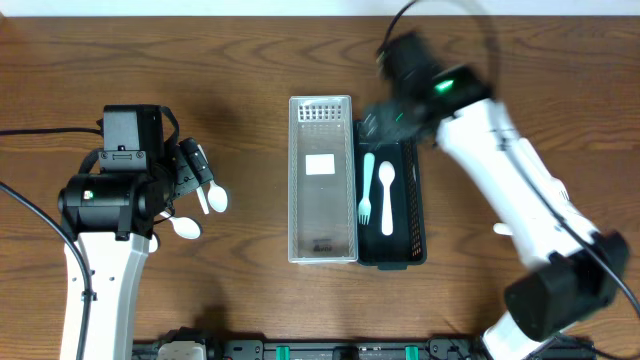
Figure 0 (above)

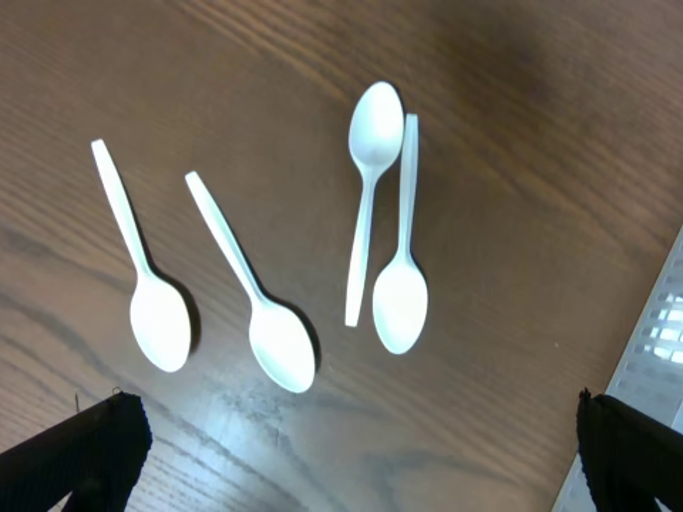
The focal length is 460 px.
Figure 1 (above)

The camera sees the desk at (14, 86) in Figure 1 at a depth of 329 millimeters.
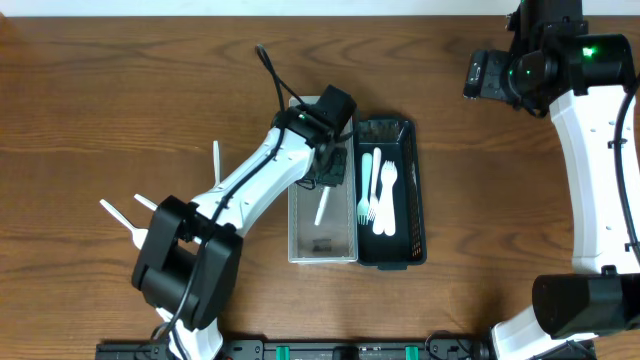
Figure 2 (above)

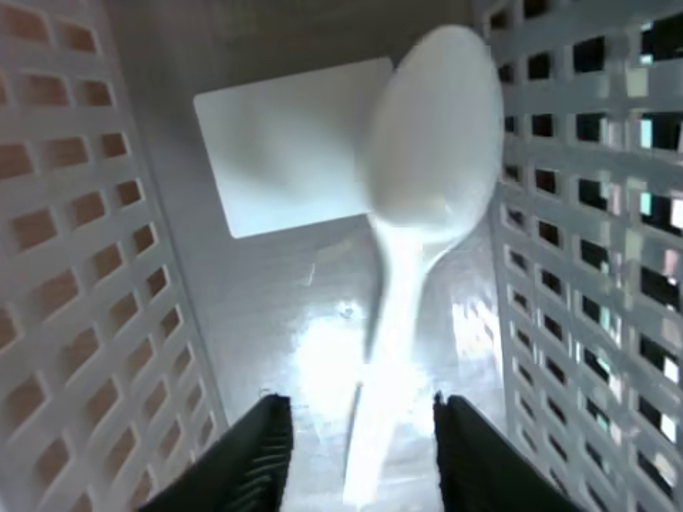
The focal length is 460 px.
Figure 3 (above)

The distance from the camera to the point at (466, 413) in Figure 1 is 321 millimeters.
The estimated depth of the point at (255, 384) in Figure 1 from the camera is 320 millimeters.
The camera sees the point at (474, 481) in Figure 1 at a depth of 318 millimeters.
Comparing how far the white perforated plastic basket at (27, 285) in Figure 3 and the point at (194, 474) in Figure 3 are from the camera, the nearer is the point at (194, 474) in Figure 3.
